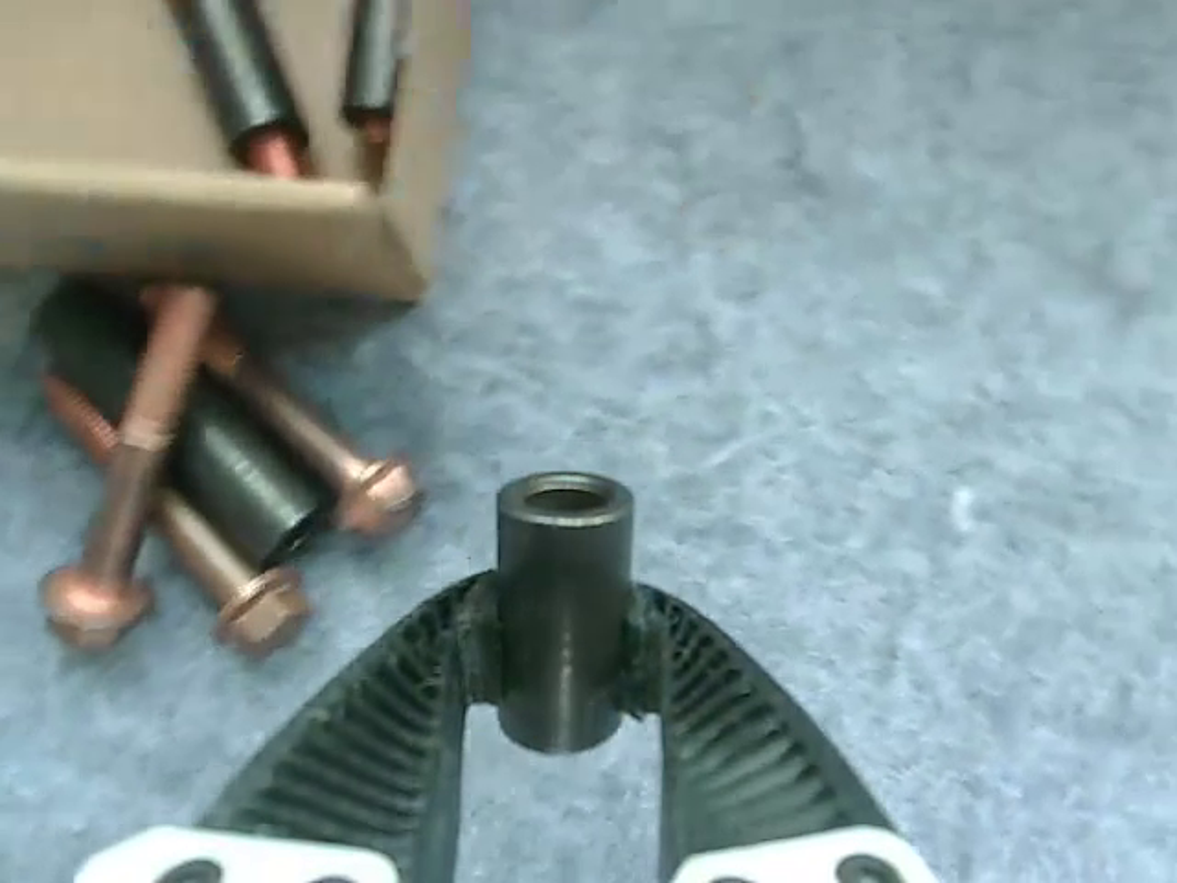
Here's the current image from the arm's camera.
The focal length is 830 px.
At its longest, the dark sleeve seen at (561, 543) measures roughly 0.04 metres.
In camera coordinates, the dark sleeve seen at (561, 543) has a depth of 0.10 metres.
